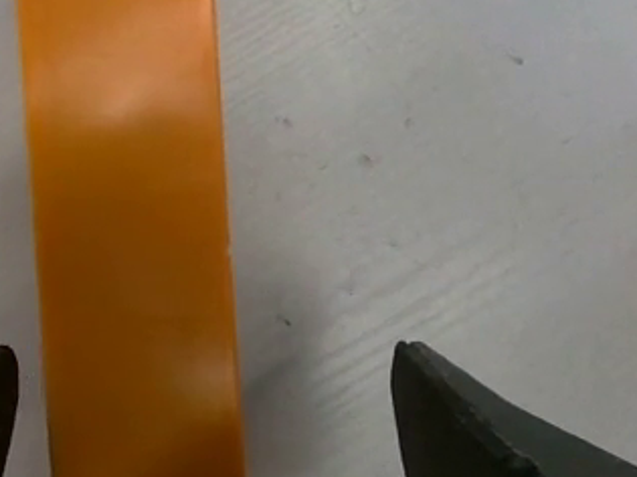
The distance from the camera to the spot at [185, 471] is 127 mm.
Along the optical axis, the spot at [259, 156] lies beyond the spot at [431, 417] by 55 mm.
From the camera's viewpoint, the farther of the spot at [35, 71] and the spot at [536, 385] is the spot at [536, 385].
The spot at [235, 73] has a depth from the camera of 171 mm.
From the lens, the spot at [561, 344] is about 197 mm away.
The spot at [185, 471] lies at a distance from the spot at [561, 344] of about 107 mm.
